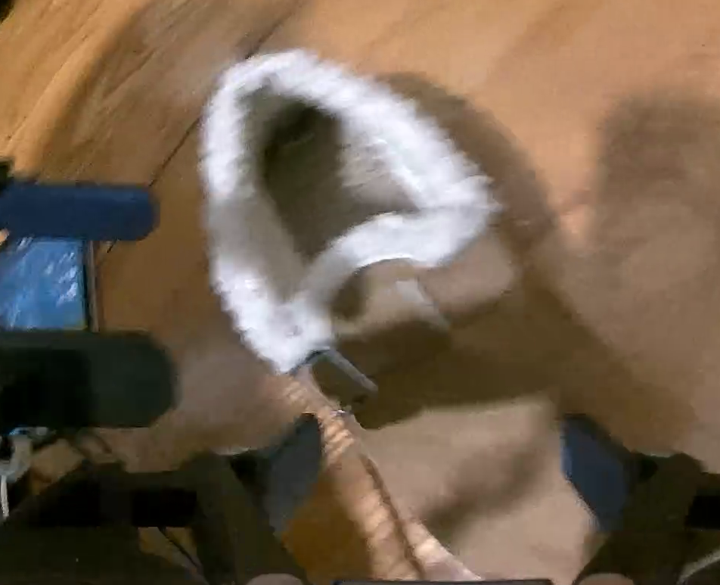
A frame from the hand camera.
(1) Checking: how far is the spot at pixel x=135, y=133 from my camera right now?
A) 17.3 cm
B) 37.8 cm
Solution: B
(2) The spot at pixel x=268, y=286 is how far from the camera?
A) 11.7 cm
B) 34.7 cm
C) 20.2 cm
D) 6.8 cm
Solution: C
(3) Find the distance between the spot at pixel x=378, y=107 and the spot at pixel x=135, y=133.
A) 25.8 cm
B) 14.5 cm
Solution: A
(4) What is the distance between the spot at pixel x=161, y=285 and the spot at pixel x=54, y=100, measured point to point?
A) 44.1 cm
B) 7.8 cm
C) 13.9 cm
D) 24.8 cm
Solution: D
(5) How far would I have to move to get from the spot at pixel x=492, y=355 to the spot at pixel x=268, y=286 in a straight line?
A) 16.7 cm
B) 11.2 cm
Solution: B
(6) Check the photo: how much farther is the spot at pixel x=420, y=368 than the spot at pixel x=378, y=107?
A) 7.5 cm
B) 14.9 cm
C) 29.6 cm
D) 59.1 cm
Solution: A
